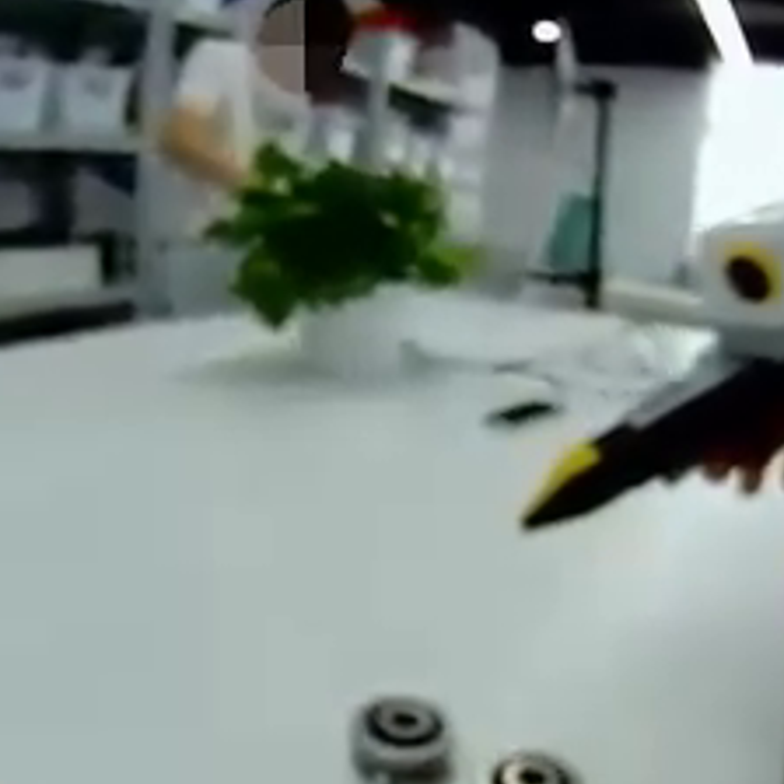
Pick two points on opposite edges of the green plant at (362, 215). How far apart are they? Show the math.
Actual span ≈ 27.6 cm
Opposite edges: (231, 245), (443, 197)
Span in the image = √((443 − 231)² + (245 − 197)²) = 217 px
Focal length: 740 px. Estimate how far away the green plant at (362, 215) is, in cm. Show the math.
Depth = focal length × actual span ÷ span in the image = 740 × 27.6 ÷ 217 = 94.1 cm
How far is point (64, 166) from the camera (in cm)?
256.5
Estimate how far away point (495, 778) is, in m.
0.254
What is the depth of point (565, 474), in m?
0.332
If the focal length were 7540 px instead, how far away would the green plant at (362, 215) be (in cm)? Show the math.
Depth = focal length × actual span ÷ span in the image = 7540 × 27.6 ÷ 217 = 959.0 cm
